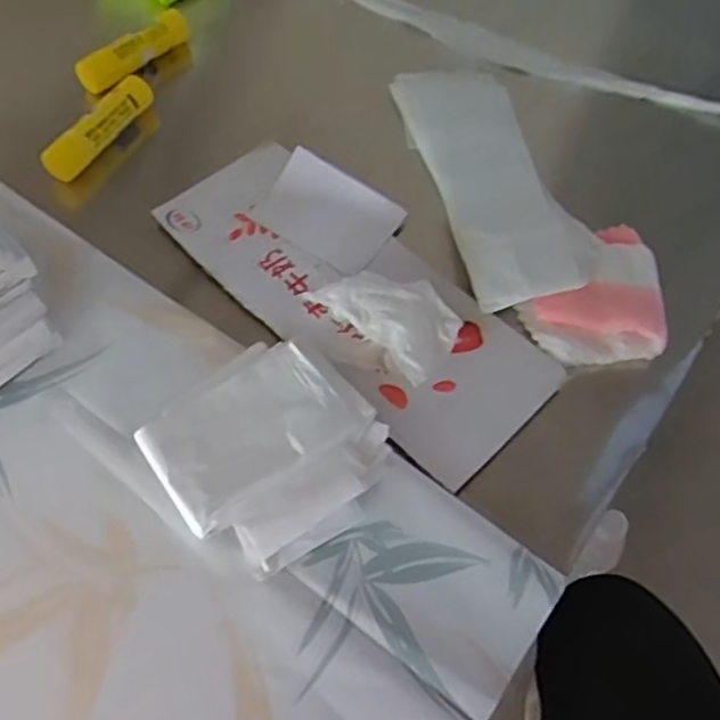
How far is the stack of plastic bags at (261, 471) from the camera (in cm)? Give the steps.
Edges: (187, 526), (363, 397)
Physical size ≈ 14.3 cm
Apparent size = √((363 - 187)² + (526 - 397)²) = 218 px
Focal length ≈ 720 px
Depth = focal length · physical size / apparent size = 720 · 14.3 / 218 = 47.2 cm
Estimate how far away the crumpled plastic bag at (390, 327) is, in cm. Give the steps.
Edges: (309, 291), (420, 384)
Physical size ≈ 10.6 cm
Apparent size = √((420 - 309)² + (384 - 291)²) = 145 px
Depth = focal length · physical size / apparent size = 720 · 10.6 / 145 = 52.6 cm
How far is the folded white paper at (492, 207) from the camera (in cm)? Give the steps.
Edges: (453, 73), (545, 295)
Physical size ≈ 20.5 cm
Apparent size = √((545 - 453)² + (295 - 73)²) = 240 px
Depth = focal length · physical size / apparent size = 720 · 20.5 / 240 = 61.5 cm
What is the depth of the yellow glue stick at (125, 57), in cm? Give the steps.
Edges: (80, 83), (186, 19)
Physical size ≈ 11.5 cm
Apparent size = √((186 - 80)² + (83 - 19)²) = 124 px
Depth = focal length · physical size / apparent size = 720 · 11.5 / 124 = 66.8 cm
